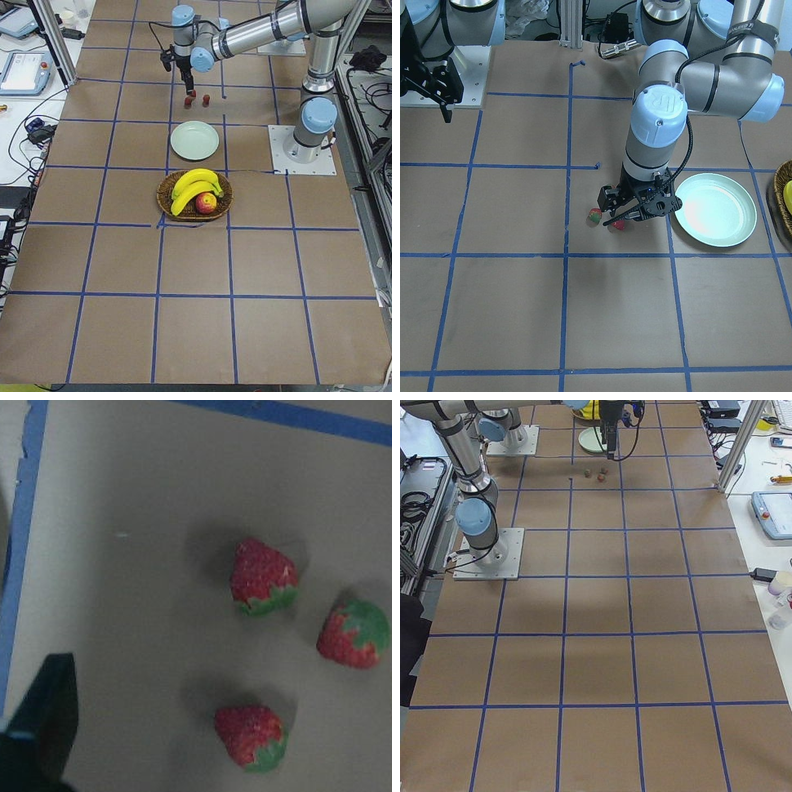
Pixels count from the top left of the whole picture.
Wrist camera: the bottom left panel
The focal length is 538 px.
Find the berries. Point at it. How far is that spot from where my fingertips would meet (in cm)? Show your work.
Where the fingertips would meet: at (235, 671), depth ≈ 15.9 cm
Berries: at (252, 736), depth ≈ 26.2 cm
Forward = object depth - fingertip depth = 26.2 - 15.9 = 10.3 cm
Right of the fingertips ≈ 1.6 cm
Down from the fingertips ≈ 5.7 cm
Total distance = √(forward² + right² + down²) = √(10.3² + 1.6² + 5.7²) = 11.9 cm
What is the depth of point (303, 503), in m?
0.261
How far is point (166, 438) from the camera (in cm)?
25.4
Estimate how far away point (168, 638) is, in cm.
28.0
